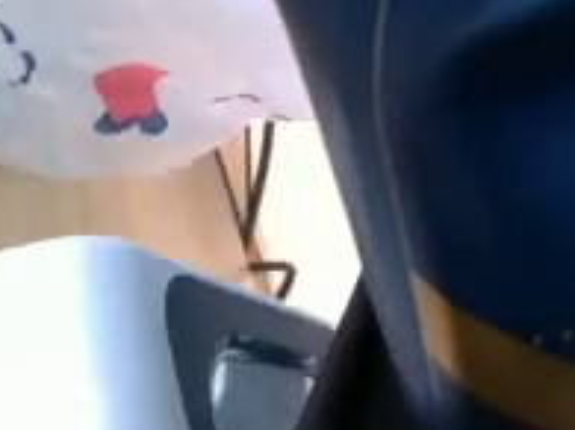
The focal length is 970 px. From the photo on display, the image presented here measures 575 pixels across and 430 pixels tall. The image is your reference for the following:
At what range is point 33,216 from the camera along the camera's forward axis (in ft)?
0.822

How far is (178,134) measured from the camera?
25.4 centimetres

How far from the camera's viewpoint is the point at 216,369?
0.147 meters

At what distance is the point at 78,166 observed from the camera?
0.250 meters

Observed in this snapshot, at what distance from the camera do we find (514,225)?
2.10 inches

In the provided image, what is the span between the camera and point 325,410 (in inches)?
3.35

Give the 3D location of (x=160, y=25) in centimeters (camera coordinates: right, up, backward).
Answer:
(-2.5, 3.9, -20.5)

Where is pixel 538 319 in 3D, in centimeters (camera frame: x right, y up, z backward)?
(1.5, -0.6, -5.6)

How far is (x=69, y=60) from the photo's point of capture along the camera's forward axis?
207mm

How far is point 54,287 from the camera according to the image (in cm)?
12.6

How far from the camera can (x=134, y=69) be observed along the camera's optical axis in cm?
22.2
